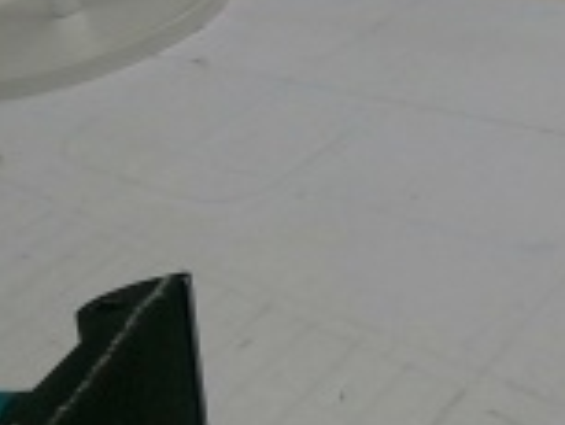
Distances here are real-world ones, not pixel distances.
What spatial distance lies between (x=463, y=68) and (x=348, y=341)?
187 millimetres

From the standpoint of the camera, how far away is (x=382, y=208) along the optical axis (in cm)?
29.6

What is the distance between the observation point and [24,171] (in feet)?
1.33

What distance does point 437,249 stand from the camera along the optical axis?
0.874 feet

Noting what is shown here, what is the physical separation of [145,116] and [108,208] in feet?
0.28

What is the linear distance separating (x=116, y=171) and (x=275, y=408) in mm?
186

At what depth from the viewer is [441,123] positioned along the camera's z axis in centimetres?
34.0

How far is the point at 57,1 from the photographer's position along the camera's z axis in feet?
1.86

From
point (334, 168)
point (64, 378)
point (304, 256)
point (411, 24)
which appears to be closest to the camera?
point (64, 378)

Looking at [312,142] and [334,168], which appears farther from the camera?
[312,142]

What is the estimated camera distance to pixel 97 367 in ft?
0.27

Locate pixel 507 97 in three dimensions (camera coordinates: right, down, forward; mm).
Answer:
(98, -50, 344)

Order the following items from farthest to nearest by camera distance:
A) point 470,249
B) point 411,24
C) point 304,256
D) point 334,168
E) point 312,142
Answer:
point 411,24 > point 312,142 > point 334,168 > point 304,256 > point 470,249

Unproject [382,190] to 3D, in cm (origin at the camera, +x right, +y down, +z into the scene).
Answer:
(3.9, -0.8, 30.8)

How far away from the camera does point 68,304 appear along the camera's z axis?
0.979 feet

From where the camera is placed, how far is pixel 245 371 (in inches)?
9.54

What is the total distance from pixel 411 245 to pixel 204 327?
2.90 inches

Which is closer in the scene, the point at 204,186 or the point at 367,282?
the point at 367,282

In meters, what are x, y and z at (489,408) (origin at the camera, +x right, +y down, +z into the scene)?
(0.054, 0.051, 0.202)

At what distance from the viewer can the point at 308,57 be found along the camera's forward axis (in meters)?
0.44

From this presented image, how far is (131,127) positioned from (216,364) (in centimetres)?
19.7

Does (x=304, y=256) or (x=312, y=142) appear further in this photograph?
(x=312, y=142)
